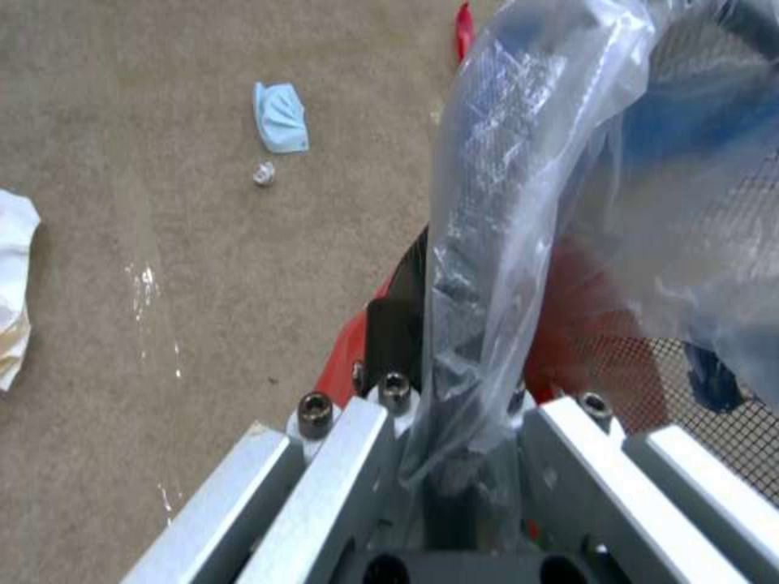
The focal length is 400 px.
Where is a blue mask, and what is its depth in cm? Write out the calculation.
Location: (279, 118)
Edge pixels: (255, 121), (304, 113)
Size in the image = √((304 - 255)² + (121 - 113)²) = 50 px
True size ≈ 8.2 cm
Depth = focal length · true size / size in the image = 400 · 8.2 / 50 = 65.6 cm
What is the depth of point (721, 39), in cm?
11.9
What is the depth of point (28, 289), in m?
0.47
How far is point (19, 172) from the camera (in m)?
0.53
